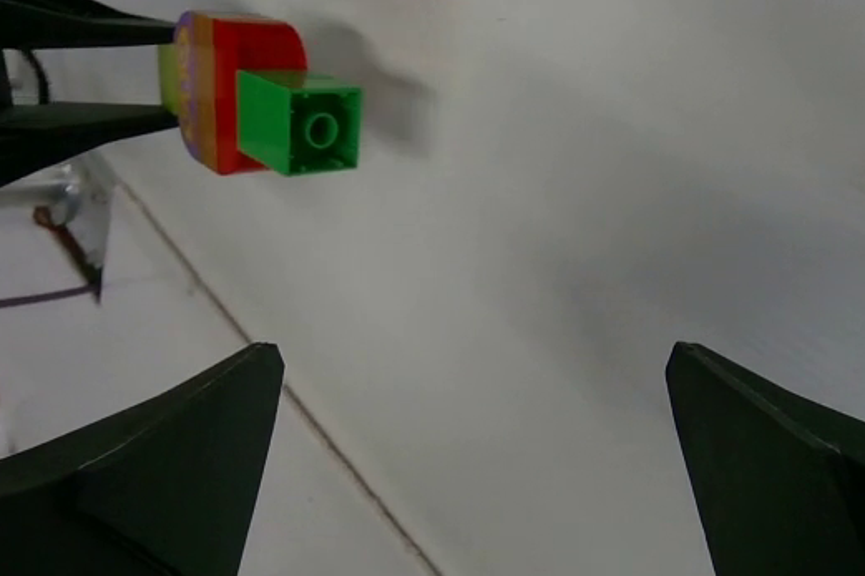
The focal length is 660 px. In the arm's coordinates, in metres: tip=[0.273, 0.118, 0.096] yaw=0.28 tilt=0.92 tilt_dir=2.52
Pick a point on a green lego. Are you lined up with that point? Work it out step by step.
Green lego: at (298, 117)
Where the gripper would land if it went straight down: (670, 280)
Offset right in the image ≈ -0.112 m
Offset up in the image ≈ 0.058 m
Image right, in the arm's axes = (cos(yaw), sin(yaw)) = (cos(0.28), sin(0.28)) = (0.961, 0.276)
Image up, in the arm's axes = (-sin(yaw), cos(yaw)) = (-0.276, 0.961)
Move = offset right * image right + offset up * image up = -0.112 * (0.961, 0.276) + 0.058 * (-0.276, 0.961) = (-0.124, 0.025) m
Target = tip + move = (0.273, 0.118) + (-0.124, 0.025) = (0.149, 0.143) m
Length of the move = sqrt((-0.124)^2 + 0.025^2) = 0.126 m
Lined up (within 0.02 m)? 0.126 >= 0.02, so no
